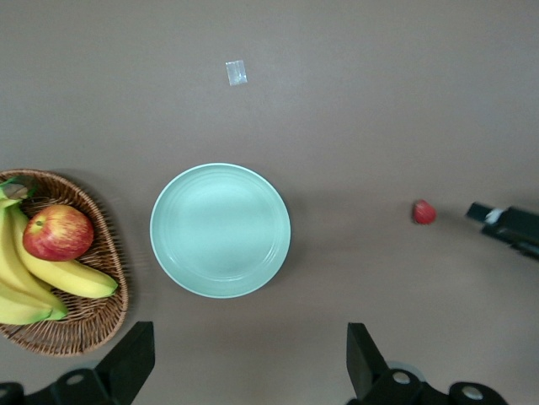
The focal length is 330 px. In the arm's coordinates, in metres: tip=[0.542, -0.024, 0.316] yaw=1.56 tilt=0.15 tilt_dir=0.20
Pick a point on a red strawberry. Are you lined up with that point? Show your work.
Red strawberry: at (424, 214)
Where the gripper would land: (257, 198)
Gap right in the picture ~ 0.240 m
Gap up in the picture ~ -0.026 m
Picture right, in the arm's axes = (cos(yaw), sin(yaw)) = (cos(1.56), sin(1.56)) = (0.011, 1.000)
Picture up, in the arm's axes = (-sin(yaw), cos(yaw)) = (-1.000, 0.011)
Move = gap right * picture right + gap up * picture up = 0.240 * (0.011, 1.000) + (-0.026) * (-1.000, 0.011) = (0.029, 0.240) m
Target = tip + move = (0.542, -0.024) + (0.029, 0.240) = (0.571, 0.216) m
Distance to move = sqrt(0.029**2 + 0.240**2) = 0.242 m
Lined up (within 0.02 m)? 0.242 >= 0.02, so no
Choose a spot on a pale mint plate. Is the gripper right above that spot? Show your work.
Pale mint plate: at (220, 224)
Where the gripper would land: (257, 198)
Gap right in the picture ~ -0.057 m
Gap up in the picture ~ -0.037 m
Picture right, in the arm's axes = (cos(yaw), sin(yaw)) = (cos(1.56), sin(1.56)) = (0.011, 1.000)
Picture up, in the arm's axes = (-sin(yaw), cos(yaw)) = (-1.000, 0.011)
Move = gap right * picture right + gap up * picture up = -0.057 * (0.011, 1.000) + (-0.037) * (-1.000, 0.011) = (0.036, -0.057) m
Target = tip + move = (0.542, -0.024) + (0.036, -0.057) = (0.578, -0.081) m
Distance to move = sqrt(0.036**2 + (-0.057)**2) = 0.067 m
Lined up (within 0.02 m)? 0.067 >= 0.02, so no
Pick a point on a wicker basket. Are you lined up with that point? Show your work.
Wicker basket: at (93, 321)
Where the gripper would land: (257, 198)
Gap right in the picture ~ -0.256 m
Gap up in the picture ~ -0.181 m
Picture right, in the arm's axes = (cos(yaw), sin(yaw)) = (cos(1.56), sin(1.56)) = (0.011, 1.000)
Picture up, in the arm's axes = (-sin(yaw), cos(yaw)) = (-1.000, 0.011)
Move = gap right * picture right + gap up * picture up = -0.256 * (0.011, 1.000) + (-0.181) * (-1.000, 0.011) = (0.178, -0.258) m
Target = tip + move = (0.542, -0.024) + (0.178, -0.258) = (0.720, -0.282) m
Distance to move = sqrt(0.178**2 + (-0.258)**2) = 0.313 m
Lined up (within 0.02 m)? 0.313 >= 0.02, so no
